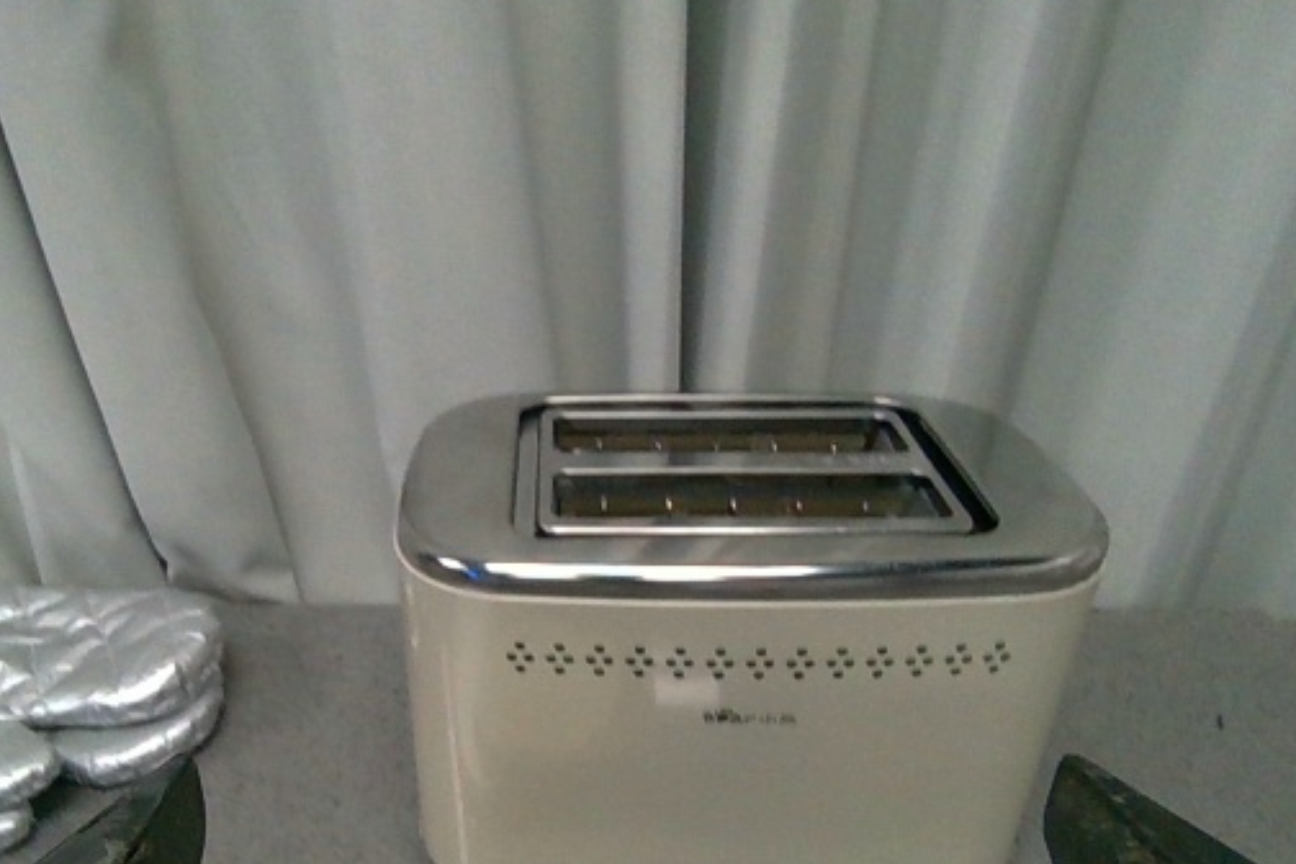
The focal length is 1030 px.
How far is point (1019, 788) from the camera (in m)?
0.386
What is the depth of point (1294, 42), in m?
0.467
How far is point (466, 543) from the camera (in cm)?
34.4
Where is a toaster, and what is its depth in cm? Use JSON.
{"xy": [739, 662], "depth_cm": 34.0}
